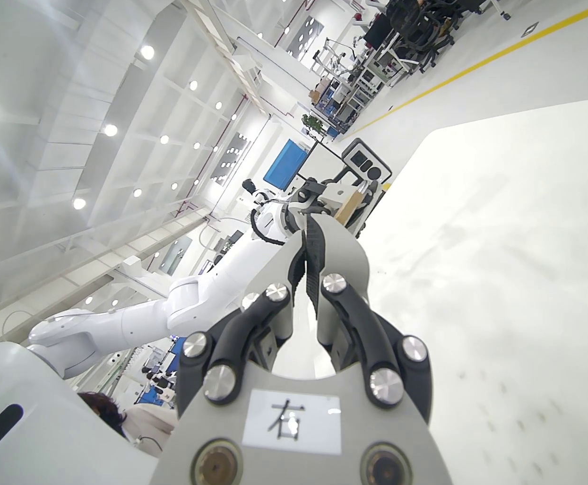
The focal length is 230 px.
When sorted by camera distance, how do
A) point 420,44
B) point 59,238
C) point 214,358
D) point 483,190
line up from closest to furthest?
point 214,358 < point 483,190 < point 420,44 < point 59,238

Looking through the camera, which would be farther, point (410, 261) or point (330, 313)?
point (410, 261)

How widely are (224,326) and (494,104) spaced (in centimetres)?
201.9

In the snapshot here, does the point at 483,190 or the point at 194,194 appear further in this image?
the point at 194,194

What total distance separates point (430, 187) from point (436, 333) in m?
0.285

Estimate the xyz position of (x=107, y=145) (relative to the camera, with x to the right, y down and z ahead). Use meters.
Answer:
(-2.903, -1.503, 3.262)

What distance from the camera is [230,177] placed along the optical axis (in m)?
5.883

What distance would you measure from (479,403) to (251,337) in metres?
0.246

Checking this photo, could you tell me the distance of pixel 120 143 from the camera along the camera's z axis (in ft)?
11.244

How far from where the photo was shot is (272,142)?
5722 mm

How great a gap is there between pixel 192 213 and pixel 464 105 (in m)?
5.973

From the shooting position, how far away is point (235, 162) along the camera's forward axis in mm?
5864

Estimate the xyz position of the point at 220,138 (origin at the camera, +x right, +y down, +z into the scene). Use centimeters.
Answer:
(-192.4, -276.2, 577.7)

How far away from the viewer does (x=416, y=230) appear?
410 millimetres

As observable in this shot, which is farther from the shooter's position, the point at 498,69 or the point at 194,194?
the point at 194,194

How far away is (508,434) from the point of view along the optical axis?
0.167 metres

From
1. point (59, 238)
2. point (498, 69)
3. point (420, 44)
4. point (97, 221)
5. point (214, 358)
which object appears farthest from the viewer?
point (97, 221)

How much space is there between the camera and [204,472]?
0.046m

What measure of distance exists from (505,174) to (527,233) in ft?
0.358

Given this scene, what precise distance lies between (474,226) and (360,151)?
0.184 m

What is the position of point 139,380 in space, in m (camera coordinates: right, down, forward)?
(-2.794, 2.503, 4.010)

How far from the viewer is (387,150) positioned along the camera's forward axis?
2590 mm

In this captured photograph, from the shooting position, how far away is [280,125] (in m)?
5.626
